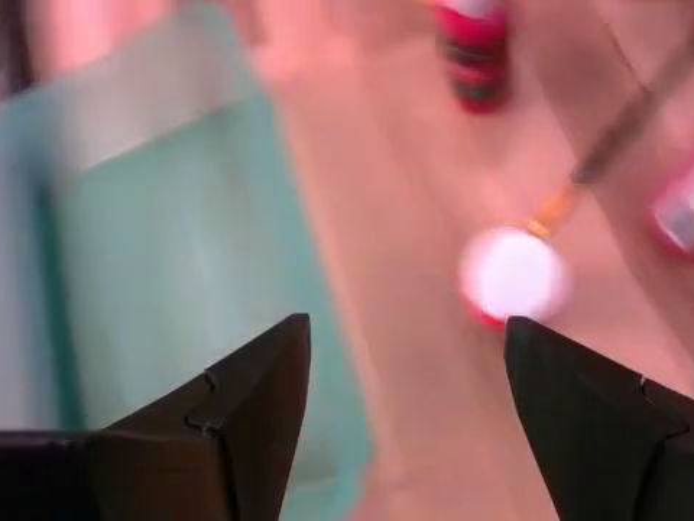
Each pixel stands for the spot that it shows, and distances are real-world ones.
the spot at pixel column 619, row 378 / the spot at pixel column 681, row 423 distance	13mm
the spot at pixel column 6, row 320 z distance from camera	264mm
deeper of the spot at pixel column 41, row 206 and the small white-capped red bottle at column 513, row 274	the spot at pixel column 41, row 206
depth at the spot at pixel column 529, row 104	245mm
camera range to the spot at pixel column 681, row 423	58mm
